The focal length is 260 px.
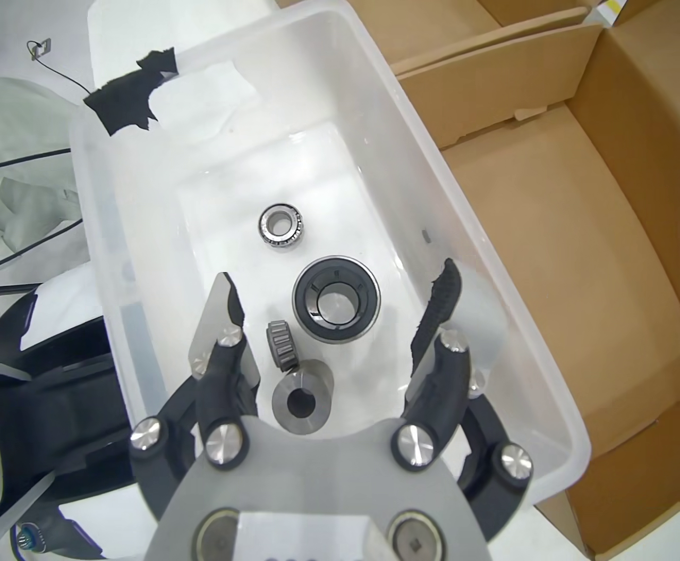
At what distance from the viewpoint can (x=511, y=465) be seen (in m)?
0.063

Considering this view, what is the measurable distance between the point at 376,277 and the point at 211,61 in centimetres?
19.0

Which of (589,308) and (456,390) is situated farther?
(589,308)

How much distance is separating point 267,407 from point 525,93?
0.336m

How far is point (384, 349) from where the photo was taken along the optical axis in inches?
8.03

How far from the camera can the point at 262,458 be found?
5.6 centimetres

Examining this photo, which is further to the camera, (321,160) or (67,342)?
(67,342)

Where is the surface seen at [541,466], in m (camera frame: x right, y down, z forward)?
(0.095, 0.092, 0.107)

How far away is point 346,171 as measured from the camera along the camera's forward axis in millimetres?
231

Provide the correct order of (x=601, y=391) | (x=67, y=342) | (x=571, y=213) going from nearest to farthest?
(x=601, y=391) → (x=571, y=213) → (x=67, y=342)

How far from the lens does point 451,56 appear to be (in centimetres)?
16.8

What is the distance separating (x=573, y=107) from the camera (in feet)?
0.713

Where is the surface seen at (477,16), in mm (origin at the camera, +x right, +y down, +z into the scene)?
(151, -269, 246)

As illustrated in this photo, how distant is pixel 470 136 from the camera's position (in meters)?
0.225

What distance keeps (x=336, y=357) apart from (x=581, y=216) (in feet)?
0.797

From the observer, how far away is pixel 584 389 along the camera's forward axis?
183 millimetres

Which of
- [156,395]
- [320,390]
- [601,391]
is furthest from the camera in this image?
[601,391]

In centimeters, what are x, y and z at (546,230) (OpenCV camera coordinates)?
(17.9, -3.3, 20.7)

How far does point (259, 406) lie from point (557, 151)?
1.123 ft

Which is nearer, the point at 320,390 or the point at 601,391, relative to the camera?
the point at 320,390

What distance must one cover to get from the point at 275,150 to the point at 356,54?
0.371ft

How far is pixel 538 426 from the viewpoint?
0.117 metres

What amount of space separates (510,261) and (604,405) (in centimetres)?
13.5
